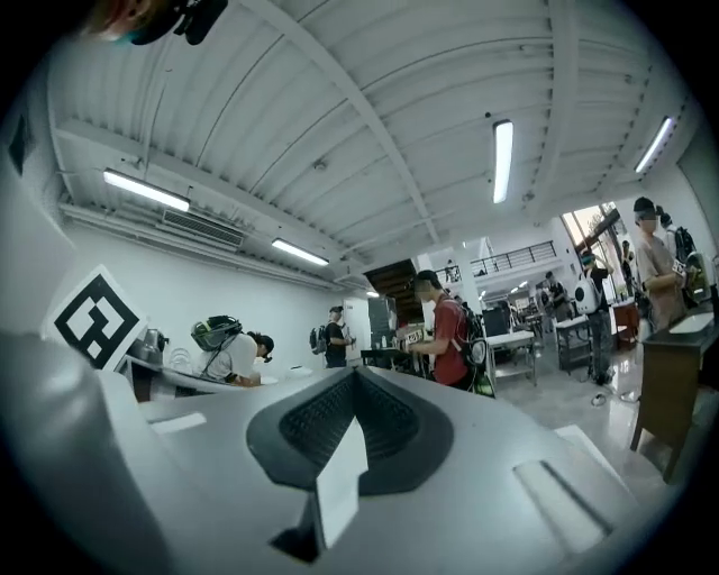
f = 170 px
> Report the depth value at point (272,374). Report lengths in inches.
Approximately 119.8 inches.
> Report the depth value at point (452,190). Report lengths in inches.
Approximately 80.6 inches.
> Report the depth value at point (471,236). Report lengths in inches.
Approximately 110.6 inches.
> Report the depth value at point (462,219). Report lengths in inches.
Approximately 106.0 inches.
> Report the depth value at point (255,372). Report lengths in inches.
Approximately 85.5 inches.
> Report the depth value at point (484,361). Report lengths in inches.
Approximately 35.8 inches.
